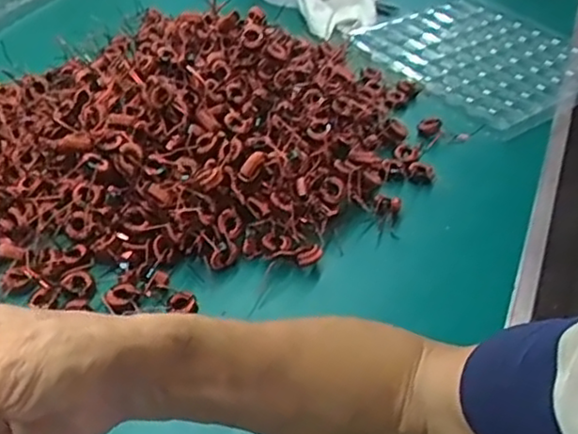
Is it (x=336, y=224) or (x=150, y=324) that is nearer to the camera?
(x=150, y=324)

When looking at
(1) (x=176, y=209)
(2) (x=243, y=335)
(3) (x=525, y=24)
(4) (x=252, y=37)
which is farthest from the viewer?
(3) (x=525, y=24)

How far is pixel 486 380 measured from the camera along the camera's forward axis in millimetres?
362

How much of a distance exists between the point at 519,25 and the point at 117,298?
0.759 m

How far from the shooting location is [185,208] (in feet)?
1.945

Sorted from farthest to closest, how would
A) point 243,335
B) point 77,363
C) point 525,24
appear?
point 525,24, point 243,335, point 77,363

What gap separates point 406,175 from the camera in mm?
718

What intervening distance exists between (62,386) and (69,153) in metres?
0.397

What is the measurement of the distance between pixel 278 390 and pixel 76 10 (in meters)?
0.686

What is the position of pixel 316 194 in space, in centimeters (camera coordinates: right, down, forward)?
(2.5, -2.1, 63.7)

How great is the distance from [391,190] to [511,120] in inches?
9.13

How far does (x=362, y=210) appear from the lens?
66.2 centimetres

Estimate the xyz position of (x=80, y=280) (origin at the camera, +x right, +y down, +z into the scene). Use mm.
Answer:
(-174, 53, 569)

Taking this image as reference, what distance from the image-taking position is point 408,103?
84.1cm

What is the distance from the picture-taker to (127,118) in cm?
65.2

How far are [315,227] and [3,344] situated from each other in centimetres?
38.1

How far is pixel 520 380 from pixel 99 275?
0.365m

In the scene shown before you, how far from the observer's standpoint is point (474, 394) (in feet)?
1.213

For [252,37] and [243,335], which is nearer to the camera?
[243,335]

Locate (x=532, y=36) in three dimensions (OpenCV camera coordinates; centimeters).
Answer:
(35.9, -26.6, 101.4)

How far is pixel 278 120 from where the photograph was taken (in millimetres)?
668

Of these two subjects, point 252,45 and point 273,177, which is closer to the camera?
point 273,177

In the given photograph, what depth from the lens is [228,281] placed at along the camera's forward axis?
0.600 metres
